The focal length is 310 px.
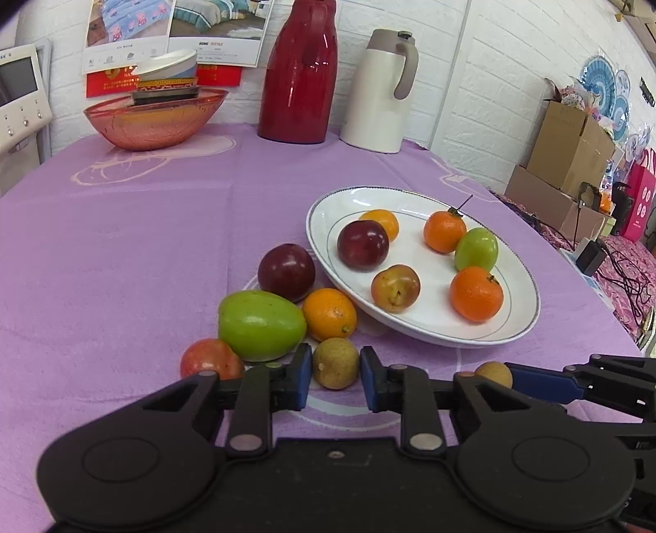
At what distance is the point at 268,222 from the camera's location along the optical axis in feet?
0.890

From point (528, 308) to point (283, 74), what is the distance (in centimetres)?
50.0

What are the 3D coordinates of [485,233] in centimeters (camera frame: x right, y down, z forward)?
(12.2, -3.9, 22.7)

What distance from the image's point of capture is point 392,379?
108 millimetres

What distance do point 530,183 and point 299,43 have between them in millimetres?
726

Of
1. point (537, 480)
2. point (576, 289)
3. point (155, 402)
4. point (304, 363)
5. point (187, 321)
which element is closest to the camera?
point (537, 480)

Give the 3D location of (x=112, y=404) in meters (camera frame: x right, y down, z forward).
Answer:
(-0.114, 0.063, 0.115)

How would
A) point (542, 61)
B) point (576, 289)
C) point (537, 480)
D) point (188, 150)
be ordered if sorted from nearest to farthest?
point (537, 480) → point (576, 289) → point (188, 150) → point (542, 61)

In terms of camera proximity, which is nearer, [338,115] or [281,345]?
[281,345]

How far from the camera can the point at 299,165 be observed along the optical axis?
1.342 ft

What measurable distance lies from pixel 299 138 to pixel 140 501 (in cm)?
55.5

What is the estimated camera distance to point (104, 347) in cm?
13.7

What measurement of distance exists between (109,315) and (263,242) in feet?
0.442

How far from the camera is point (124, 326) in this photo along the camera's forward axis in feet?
0.501

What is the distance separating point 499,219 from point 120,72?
759 mm

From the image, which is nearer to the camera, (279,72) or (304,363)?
(304,363)

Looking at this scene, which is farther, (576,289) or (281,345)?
(576,289)

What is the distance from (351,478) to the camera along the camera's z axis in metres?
0.050

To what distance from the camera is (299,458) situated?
0.056m

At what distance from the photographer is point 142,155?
0.373 meters

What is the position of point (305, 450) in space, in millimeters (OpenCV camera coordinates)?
(-7, 36, 59)

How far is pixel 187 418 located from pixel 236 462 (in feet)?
0.062

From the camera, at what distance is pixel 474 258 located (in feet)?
0.752
